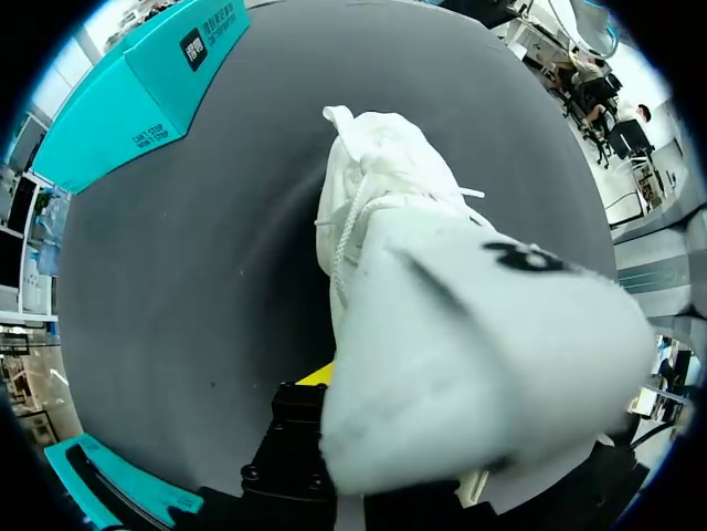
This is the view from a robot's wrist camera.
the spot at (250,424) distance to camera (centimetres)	14.9
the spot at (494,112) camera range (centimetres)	21.5
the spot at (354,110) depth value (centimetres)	19.5
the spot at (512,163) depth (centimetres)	20.2
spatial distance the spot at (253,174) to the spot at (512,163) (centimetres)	27.6
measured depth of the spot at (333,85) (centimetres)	19.9
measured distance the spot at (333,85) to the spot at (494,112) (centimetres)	21.3
